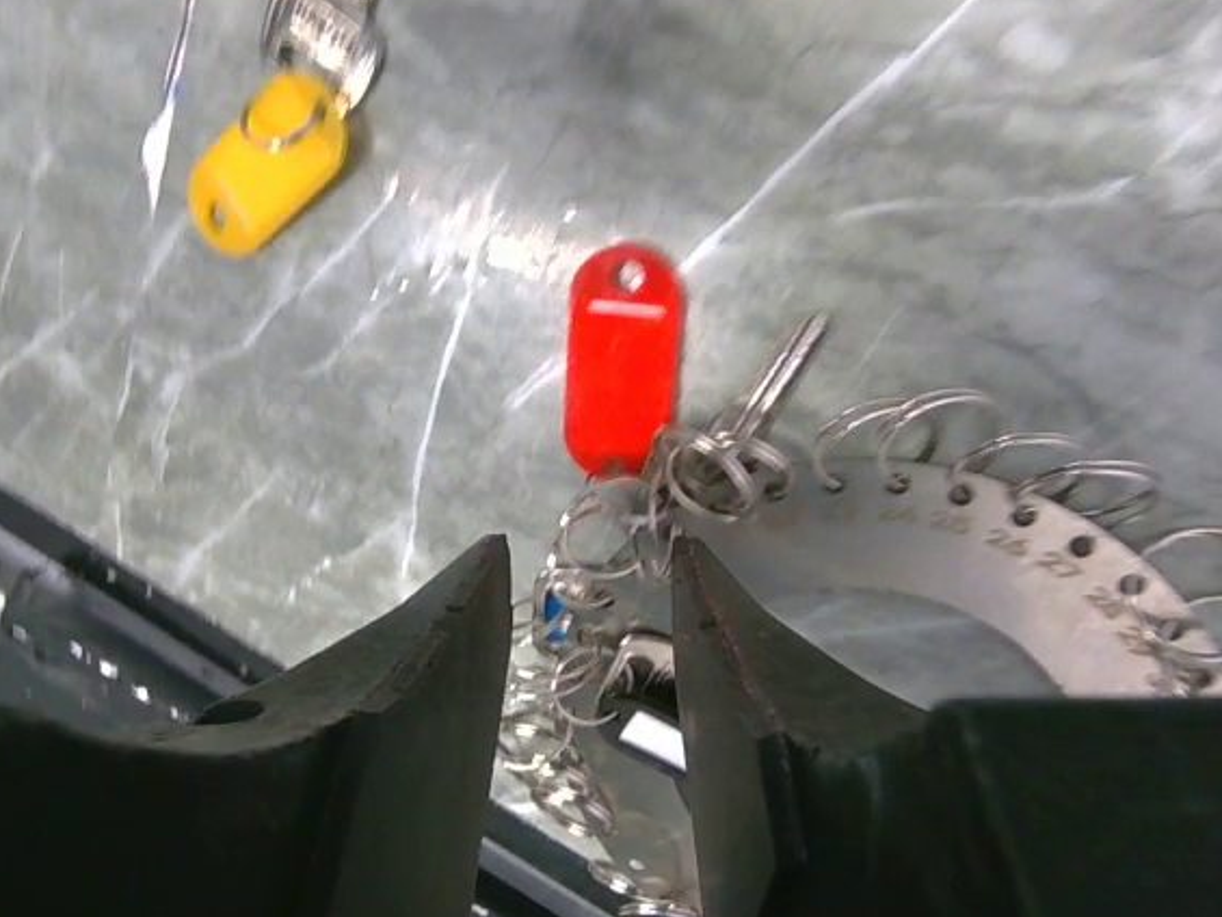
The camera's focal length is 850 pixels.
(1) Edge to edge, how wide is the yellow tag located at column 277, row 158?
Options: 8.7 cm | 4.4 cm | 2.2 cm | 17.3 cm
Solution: 2.2 cm
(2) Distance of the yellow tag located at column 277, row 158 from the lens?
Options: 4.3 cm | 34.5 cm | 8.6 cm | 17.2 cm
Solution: 17.2 cm
